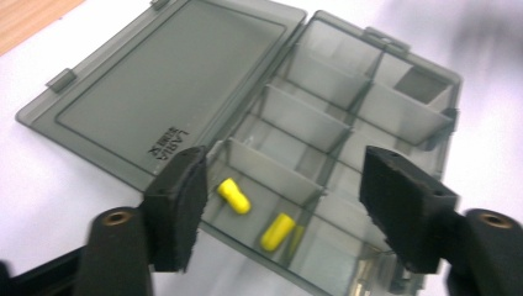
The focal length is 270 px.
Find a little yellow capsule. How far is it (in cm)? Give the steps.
Position in the image: (230, 191)
Endpoints: (222, 181), (246, 213)
Size in pixels = √((246 − 222)² + (213 − 181)²) = 40 px
Actual size ≈ 2.6 cm
Depth = focal length × actual size / size in pixels = 270 × 2.6 / 40 = 17.6 cm
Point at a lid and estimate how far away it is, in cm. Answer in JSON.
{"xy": [144, 101], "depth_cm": 21.1}
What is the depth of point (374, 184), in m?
0.094
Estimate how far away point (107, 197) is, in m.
0.178
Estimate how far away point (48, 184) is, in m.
0.176
